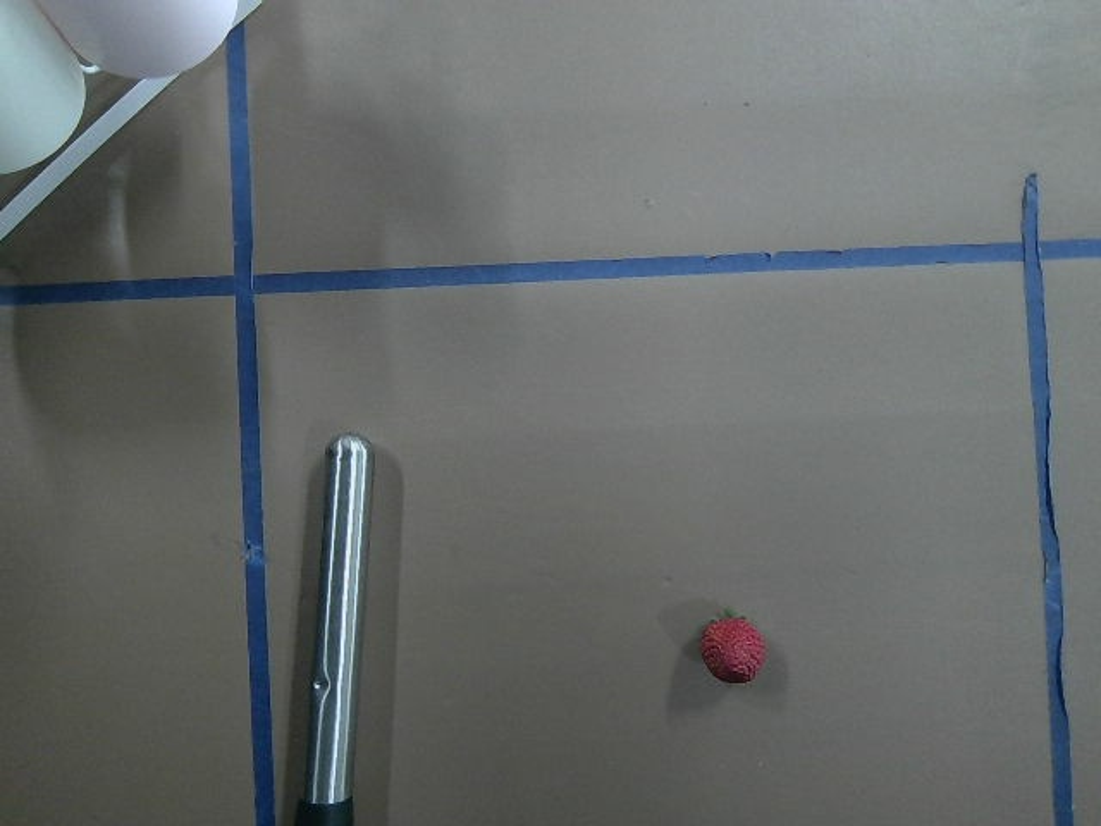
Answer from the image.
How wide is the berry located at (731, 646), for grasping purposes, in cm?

3.0 cm

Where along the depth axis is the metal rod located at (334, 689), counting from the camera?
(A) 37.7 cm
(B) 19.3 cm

A

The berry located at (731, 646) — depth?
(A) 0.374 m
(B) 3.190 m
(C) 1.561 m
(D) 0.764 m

A

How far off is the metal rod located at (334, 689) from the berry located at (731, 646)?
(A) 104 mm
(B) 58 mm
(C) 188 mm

C

